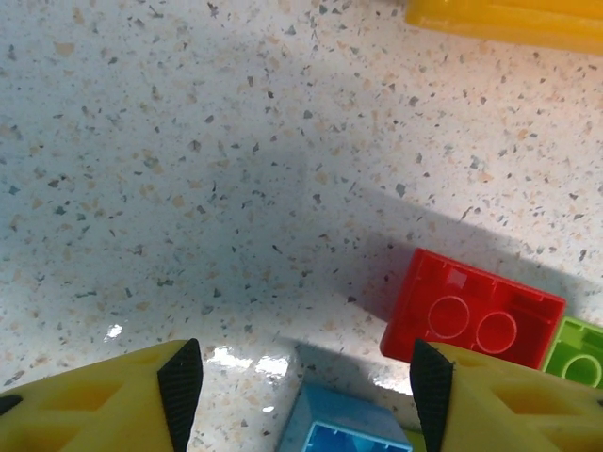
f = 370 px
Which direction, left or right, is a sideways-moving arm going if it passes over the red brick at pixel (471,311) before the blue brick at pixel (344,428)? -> left
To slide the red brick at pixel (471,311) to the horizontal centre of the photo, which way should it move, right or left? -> left
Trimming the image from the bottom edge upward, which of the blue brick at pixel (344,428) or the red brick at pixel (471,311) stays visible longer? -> the red brick
